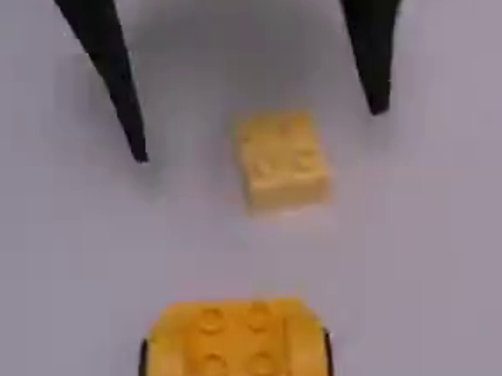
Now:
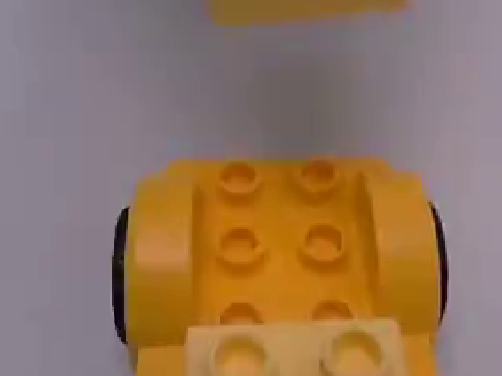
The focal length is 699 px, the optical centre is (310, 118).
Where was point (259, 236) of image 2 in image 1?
[224, 358]
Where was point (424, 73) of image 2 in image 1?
[341, 207]
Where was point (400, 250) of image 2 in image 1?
[306, 372]
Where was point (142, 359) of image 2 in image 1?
out of view
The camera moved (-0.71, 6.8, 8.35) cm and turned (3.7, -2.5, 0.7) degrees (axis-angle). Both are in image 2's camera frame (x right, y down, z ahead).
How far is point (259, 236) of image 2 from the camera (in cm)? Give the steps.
Same point in image 1: (224, 358)
Lens distortion: small
With the camera's turn undone = (224, 358) rotated by (-3.7, 2.5, -0.7) degrees = (256, 409)
Shift in y = 409 - 236 = 173 px
Pixels from centre = 409 - 118 = 291 px
Depth = (focal length * move down - pixels from centre * move ahead) / shift = (699 * 6.8 - 291 * 8.35) / 173 = (4753.2 - 2429.85) / 173 = 2323.35 / 173 = 13.4 cm
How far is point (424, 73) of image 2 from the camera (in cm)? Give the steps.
Same point in image 1: (341, 207)
Lens distortion: small
With the camera's turn undone = (341, 207) rotated by (-3.7, 2.5, -0.7) degrees = (374, 253)
Shift in y = 253 - 73 = 180 px
Pixels from centre = 253 - 118 = 135 px
Depth = (focal length * move down - pixels from centre * move ahead) / shift = (699 * 6.8 - 135 * 8.35) / 180 = (4753.2 - 1127.25) / 180 = 3625.95 / 180 = 20.1 cm
